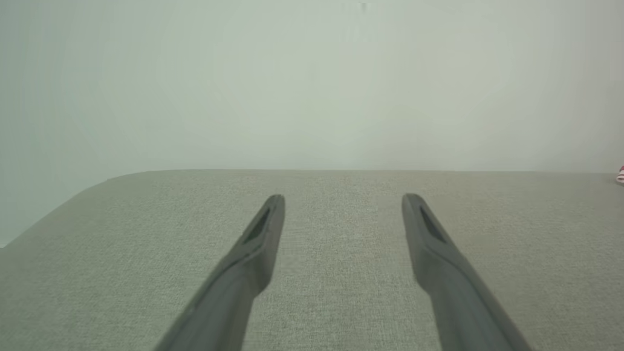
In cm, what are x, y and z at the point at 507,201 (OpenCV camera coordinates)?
(25.4, 3.3, 35.4)

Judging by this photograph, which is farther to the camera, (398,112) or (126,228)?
(398,112)

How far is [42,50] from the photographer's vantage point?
55.2 centimetres

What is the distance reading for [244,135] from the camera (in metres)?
0.61

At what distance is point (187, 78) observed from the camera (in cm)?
57.0

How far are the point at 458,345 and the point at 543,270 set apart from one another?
26.3cm

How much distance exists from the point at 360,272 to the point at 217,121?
1.499ft

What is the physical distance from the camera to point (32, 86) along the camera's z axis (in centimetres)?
57.5

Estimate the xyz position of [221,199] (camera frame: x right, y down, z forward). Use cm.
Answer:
(-11.3, 3.0, 37.6)

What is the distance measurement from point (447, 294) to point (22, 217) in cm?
92.2

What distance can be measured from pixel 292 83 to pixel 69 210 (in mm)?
394

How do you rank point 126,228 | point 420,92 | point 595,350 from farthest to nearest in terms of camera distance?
point 420,92
point 126,228
point 595,350

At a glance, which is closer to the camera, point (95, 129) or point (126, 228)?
point (126, 228)

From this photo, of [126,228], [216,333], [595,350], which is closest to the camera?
[216,333]

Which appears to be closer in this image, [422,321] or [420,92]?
[422,321]

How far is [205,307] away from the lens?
6.6cm

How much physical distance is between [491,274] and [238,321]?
25.2cm

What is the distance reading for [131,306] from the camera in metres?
0.23

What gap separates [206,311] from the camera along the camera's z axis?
6.5 cm

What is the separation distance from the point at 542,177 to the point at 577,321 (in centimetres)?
30.6

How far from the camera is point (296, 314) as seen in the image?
0.22 meters

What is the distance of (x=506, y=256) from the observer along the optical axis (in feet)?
0.85

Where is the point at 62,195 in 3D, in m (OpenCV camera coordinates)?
(-0.538, 0.044, 0.657)
